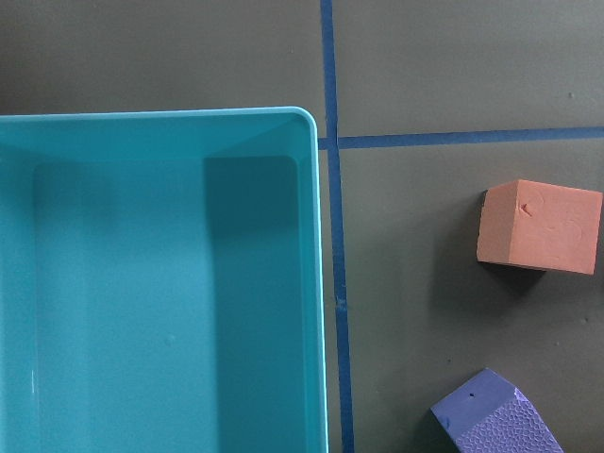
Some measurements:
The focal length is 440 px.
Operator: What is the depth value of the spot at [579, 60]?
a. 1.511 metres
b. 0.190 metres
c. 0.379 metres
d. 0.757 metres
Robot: c
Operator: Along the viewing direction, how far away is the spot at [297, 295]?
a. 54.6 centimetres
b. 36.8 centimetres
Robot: b
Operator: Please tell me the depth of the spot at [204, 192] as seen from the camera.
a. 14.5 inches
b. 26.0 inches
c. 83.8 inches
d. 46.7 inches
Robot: a
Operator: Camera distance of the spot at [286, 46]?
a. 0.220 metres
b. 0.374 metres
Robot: b
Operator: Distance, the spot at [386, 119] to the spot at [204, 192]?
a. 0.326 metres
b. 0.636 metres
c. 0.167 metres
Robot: c
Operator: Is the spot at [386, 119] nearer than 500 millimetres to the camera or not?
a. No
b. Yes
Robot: b
